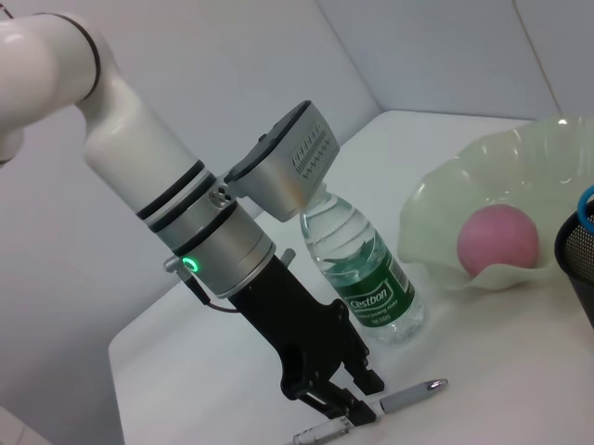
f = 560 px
**Need the farther of the spot at pixel (132, 277) and the spot at pixel (498, 308) from the camera. Answer in a sentence.**
As for the spot at pixel (132, 277) and the spot at pixel (498, 308), the farther away is the spot at pixel (132, 277).

**Which is closer to the camera if you compare the bottle seen at (365, 274) and the spot at pixel (376, 57)? Answer in a sentence.**
Out of the bottle seen at (365, 274) and the spot at pixel (376, 57), closest to the camera is the bottle seen at (365, 274).

**How far does the spot at pixel (92, 408) lie from the point of view of this shot in inches? Answer in a sentence.**
The spot at pixel (92, 408) sits 35.6 inches from the camera.

**Is the spot at pixel (507, 308) farther from the camera than the spot at pixel (533, 377), or is it the other way around? Answer in a sentence.**
Comparing the spot at pixel (533, 377) and the spot at pixel (507, 308), the more distant object is the spot at pixel (507, 308).

**i need the depth for the pen seen at (412, 396)
Give it in inches. Answer in a sentence.**
The estimated depth of the pen seen at (412, 396) from the camera is 17.2 inches.

**How far off is the spot at pixel (357, 409) from whoever took this picture in inches? Answer in a sentence.**
From the viewpoint of this photo, the spot at pixel (357, 409) is 16.8 inches away.

**If I drew a straight line from the bottle seen at (365, 274) to the pen seen at (412, 396), how long would it be in inches? Answer in a sentence.**
From the bottle seen at (365, 274) to the pen seen at (412, 396) it is 4.0 inches.

